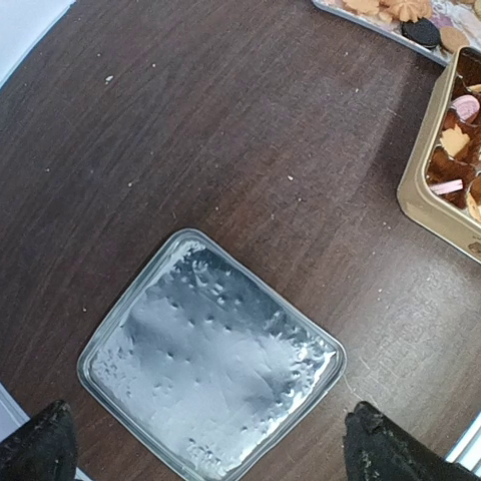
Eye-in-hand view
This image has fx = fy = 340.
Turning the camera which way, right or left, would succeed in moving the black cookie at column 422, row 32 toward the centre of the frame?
right
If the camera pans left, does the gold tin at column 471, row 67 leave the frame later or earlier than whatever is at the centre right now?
earlier
